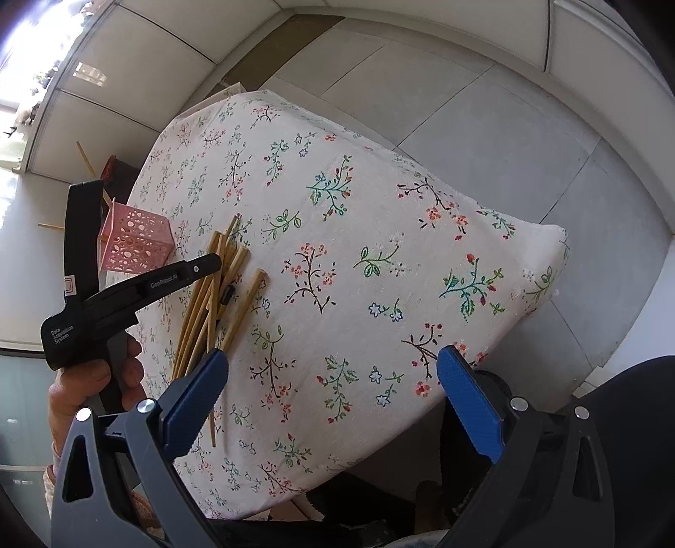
farther from lens, the surface at column 185, row 91 or the surface at column 369, row 97 = The surface at column 185, row 91.
more distant: the surface at column 146, row 102 or the surface at column 496, row 209 = The surface at column 146, row 102.
the surface at column 399, row 199 camera range = 0.18 m.
which nearer the surface at column 252, row 356 vs the surface at column 350, row 298 = The surface at column 350, row 298.
